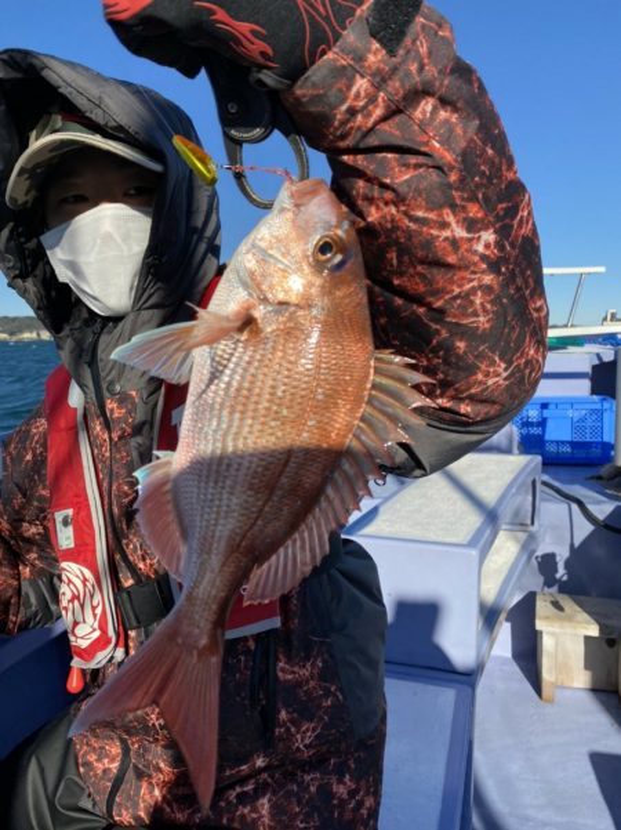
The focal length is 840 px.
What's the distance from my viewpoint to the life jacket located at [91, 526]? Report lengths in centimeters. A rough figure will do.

92 cm, roughly.

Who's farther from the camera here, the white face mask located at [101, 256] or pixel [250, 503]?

I'd go with the white face mask located at [101, 256].

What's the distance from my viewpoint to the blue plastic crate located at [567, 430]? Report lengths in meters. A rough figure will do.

Depth: 3.21 m.

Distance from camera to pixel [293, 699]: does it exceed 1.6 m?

no

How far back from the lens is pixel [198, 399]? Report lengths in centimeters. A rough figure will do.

74 cm, roughly.

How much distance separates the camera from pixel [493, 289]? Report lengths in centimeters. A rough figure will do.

The camera is 73 cm from pixel [493, 289].

